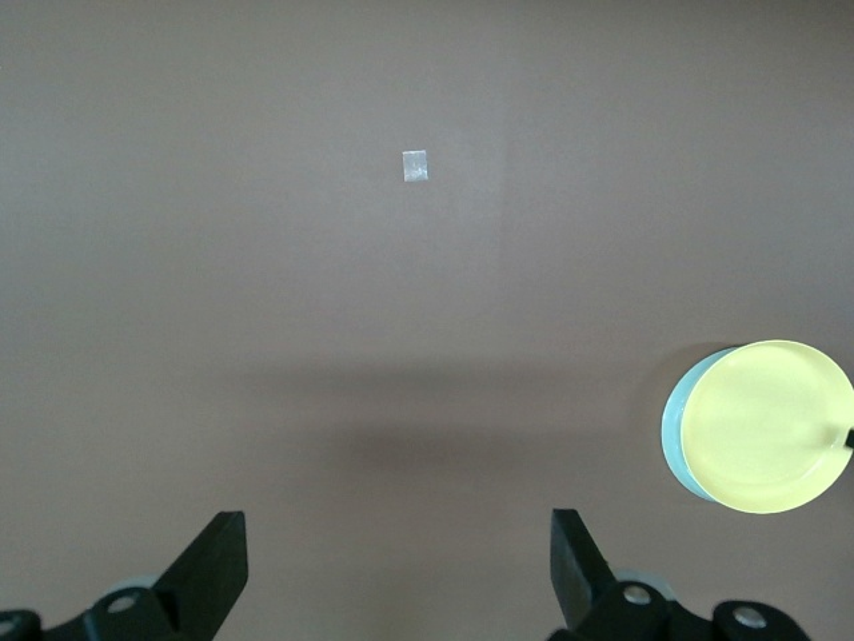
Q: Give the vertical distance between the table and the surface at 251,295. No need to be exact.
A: approx. 0.00 m
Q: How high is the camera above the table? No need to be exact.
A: approx. 0.54 m
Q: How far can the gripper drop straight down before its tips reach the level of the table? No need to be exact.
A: approx. 0.39 m
